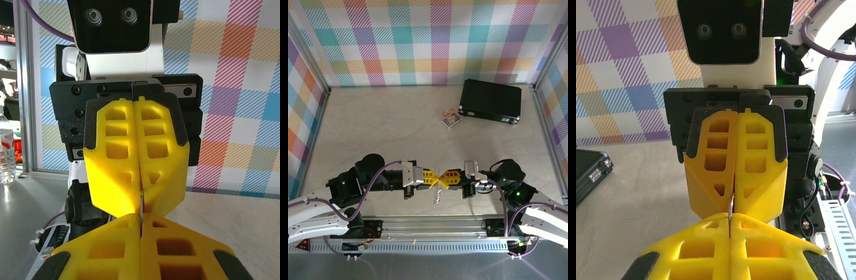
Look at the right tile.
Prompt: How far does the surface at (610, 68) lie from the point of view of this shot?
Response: About 0.72 m.

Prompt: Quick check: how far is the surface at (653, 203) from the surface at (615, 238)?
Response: Around 0.10 m, point to point.

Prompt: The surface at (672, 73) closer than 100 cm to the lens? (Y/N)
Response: Y

